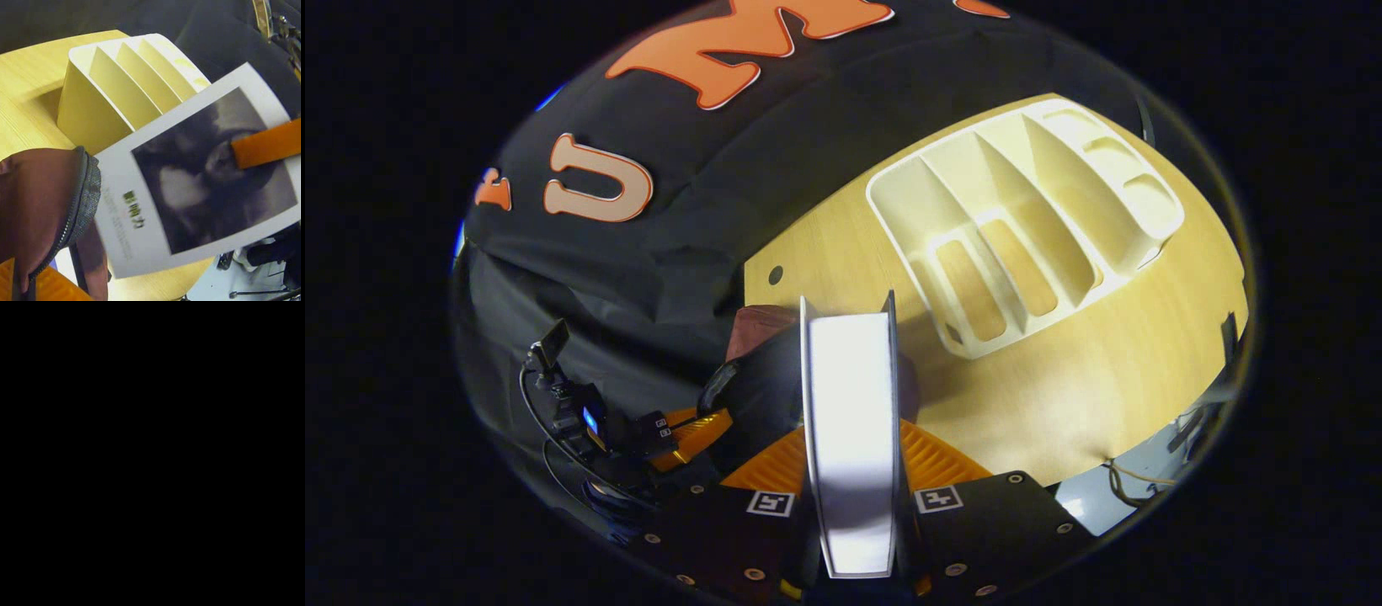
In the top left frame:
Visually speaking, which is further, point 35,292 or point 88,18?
point 88,18

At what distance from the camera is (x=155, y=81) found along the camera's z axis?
219mm

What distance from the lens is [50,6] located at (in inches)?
9.02

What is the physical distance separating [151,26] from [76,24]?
192 mm

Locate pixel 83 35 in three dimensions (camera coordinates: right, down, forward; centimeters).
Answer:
(-8.4, -21.5, 35.0)

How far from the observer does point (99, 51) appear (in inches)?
7.40

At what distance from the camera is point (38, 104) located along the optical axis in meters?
0.239

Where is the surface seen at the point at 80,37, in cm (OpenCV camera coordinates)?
(-8.9, -20.4, 34.1)

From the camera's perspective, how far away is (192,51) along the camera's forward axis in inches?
19.96

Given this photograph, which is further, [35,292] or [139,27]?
[139,27]

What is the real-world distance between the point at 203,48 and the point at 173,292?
1.623 ft

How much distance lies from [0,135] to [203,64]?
0.465m

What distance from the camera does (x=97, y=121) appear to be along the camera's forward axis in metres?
0.183

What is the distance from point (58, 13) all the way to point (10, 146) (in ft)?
0.684

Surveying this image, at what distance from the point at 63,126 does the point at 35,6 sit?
165 mm

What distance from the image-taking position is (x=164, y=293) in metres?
0.205

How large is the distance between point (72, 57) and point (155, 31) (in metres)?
0.357

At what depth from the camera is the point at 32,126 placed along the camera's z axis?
0.221 meters

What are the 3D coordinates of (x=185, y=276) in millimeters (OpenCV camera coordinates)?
(53, 139, 225)

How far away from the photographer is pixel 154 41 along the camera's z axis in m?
0.235

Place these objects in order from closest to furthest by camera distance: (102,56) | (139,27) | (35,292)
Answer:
(35,292) < (102,56) < (139,27)

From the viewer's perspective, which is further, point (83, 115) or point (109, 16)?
point (109, 16)

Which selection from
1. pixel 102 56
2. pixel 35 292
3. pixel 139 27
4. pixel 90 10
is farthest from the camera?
pixel 139 27
